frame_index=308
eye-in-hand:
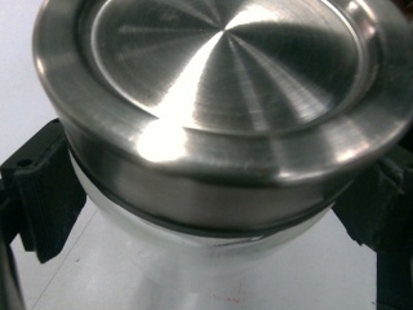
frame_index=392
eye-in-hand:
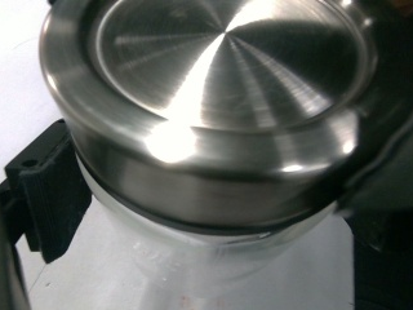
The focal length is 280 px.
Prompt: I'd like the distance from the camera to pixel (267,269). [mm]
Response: Approx. 199mm.

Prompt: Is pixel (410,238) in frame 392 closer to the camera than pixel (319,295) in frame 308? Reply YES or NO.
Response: YES.

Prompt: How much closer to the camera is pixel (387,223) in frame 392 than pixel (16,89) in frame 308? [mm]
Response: 191mm.

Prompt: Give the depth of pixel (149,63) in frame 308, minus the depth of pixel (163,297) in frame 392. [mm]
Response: -115mm.

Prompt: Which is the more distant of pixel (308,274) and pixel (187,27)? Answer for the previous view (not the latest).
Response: Pixel (308,274).

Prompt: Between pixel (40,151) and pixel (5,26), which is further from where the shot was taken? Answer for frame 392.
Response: Pixel (5,26).

